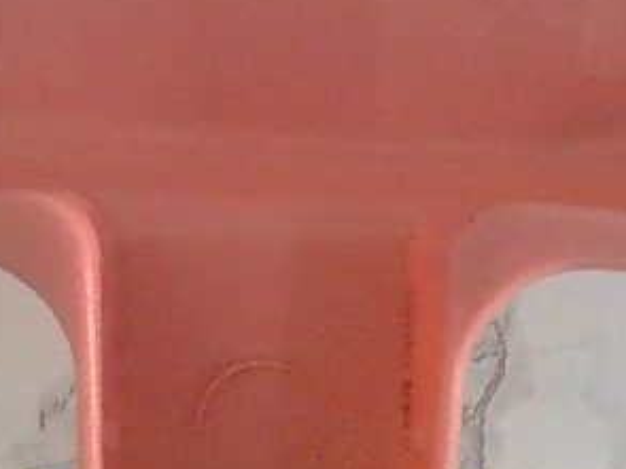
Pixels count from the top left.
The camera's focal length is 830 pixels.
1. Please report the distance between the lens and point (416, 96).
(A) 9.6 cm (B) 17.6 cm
A
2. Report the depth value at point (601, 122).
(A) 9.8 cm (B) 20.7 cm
A
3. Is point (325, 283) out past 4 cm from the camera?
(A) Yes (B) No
A
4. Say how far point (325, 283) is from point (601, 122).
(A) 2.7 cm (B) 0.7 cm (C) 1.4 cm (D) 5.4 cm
D
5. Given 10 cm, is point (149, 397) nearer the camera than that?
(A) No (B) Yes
B
